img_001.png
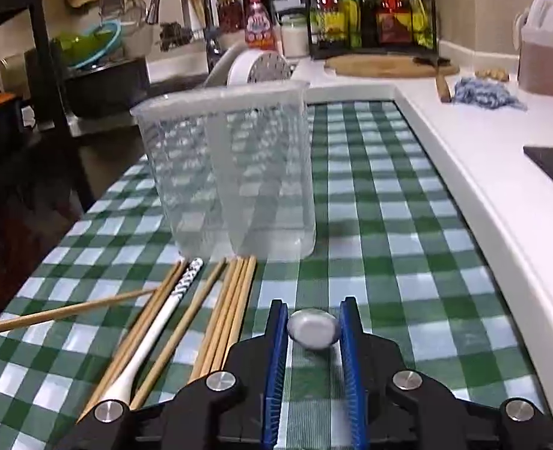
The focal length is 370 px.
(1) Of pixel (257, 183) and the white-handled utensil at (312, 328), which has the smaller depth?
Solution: The white-handled utensil at (312, 328).
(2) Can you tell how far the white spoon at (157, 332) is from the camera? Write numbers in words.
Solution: Twenty-seven centimetres.
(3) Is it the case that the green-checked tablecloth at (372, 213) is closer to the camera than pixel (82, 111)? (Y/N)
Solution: Y.
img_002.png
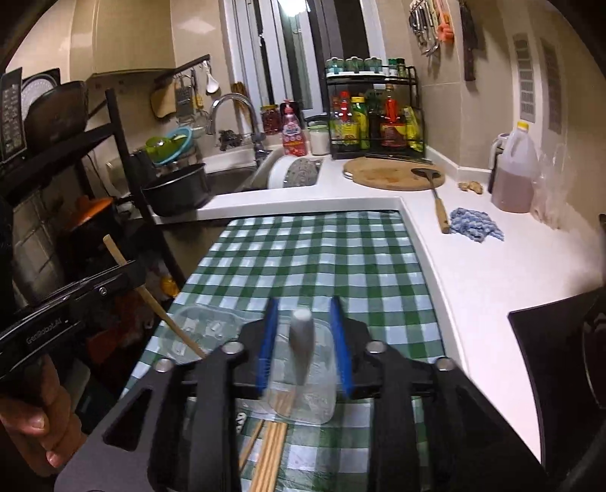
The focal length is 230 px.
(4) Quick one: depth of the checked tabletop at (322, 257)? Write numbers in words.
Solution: Forty-seven centimetres.
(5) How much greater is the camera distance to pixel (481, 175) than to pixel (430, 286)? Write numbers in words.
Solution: Twenty-one centimetres.
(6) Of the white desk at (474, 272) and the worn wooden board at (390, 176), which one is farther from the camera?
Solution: The worn wooden board.
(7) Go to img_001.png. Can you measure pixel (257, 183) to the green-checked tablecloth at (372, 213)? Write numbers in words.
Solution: Fourteen centimetres.
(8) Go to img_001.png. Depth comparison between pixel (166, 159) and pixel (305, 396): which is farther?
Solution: Pixel (166, 159).
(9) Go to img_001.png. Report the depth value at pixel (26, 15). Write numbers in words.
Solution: Ninety-three centimetres.
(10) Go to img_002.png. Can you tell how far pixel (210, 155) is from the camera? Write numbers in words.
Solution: One hundred fourteen centimetres.
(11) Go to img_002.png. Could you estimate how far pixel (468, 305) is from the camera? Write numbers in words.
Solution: Twenty-six centimetres.
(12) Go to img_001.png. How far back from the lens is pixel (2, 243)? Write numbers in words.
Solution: Sixty-nine centimetres.
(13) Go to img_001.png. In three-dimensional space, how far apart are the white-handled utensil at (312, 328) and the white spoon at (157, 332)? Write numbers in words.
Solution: Twenty centimetres.
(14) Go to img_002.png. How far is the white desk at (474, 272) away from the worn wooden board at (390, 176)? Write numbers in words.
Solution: Forty-two centimetres.
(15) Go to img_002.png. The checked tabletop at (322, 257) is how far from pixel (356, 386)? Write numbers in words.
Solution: Forty-one centimetres.
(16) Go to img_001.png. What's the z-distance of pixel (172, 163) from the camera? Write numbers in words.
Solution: Thirty-one centimetres.
